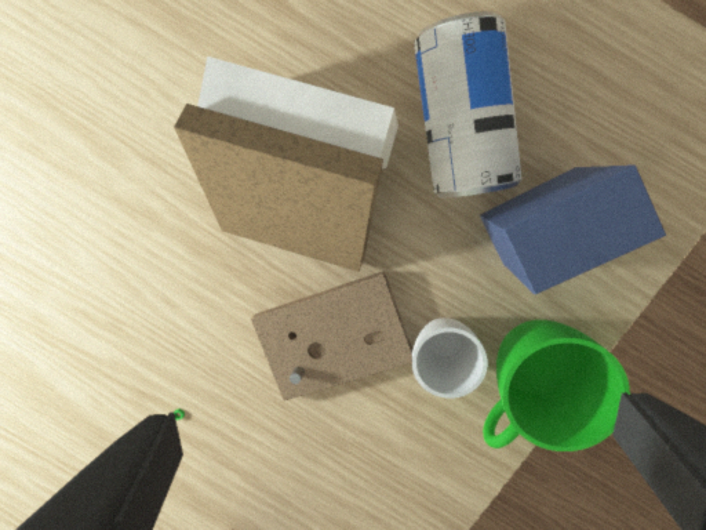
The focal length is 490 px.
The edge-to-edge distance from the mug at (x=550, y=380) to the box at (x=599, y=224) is 2 inches.
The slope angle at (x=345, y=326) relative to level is 0°.
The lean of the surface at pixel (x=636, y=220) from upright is 90°.
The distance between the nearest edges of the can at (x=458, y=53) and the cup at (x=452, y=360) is 4 inches.
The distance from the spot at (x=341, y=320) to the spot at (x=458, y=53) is 9 inches.
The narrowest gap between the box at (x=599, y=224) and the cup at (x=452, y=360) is 2 inches.
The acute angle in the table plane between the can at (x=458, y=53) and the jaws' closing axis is 83°.
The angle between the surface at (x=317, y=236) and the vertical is 34°.
